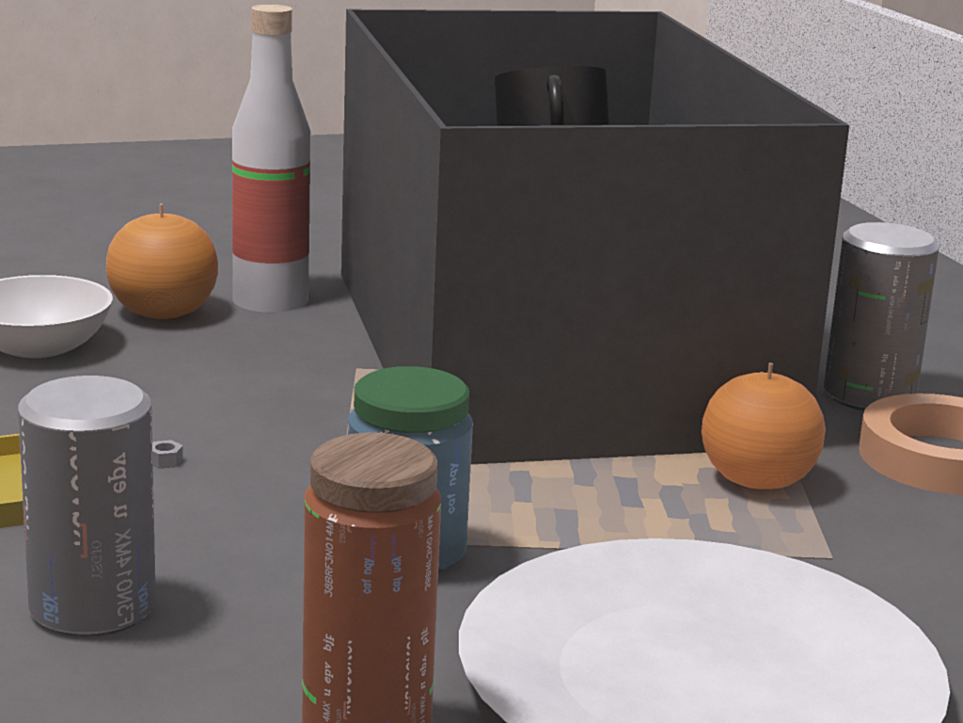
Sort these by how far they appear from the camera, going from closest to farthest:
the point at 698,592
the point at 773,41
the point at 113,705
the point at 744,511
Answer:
the point at 113,705 < the point at 698,592 < the point at 744,511 < the point at 773,41

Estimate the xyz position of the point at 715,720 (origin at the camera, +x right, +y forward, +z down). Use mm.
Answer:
(114, 858, 175)

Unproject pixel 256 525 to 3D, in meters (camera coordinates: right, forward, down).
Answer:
(-0.132, 1.037, 0.096)

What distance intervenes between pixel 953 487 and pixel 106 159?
0.976 meters

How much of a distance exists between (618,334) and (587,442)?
76 mm

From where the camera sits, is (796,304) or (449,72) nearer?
(796,304)

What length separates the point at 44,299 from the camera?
1.320 m

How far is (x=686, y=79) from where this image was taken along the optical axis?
1378 mm

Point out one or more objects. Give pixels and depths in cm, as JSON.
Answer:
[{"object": "can", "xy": [87, 504], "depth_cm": 88.0}, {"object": "bottle", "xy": [271, 175], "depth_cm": 133.6}]

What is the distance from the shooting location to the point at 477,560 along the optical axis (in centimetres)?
101.0

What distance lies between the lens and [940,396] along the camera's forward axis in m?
1.213

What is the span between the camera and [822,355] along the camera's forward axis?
1.346 meters

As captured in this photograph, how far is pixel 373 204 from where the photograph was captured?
1.289 meters

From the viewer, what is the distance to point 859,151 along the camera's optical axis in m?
1.726

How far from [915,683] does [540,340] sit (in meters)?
0.338

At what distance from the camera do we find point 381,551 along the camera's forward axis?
774 mm

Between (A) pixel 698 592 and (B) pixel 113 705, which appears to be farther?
(A) pixel 698 592

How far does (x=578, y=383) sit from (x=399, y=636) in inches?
14.27
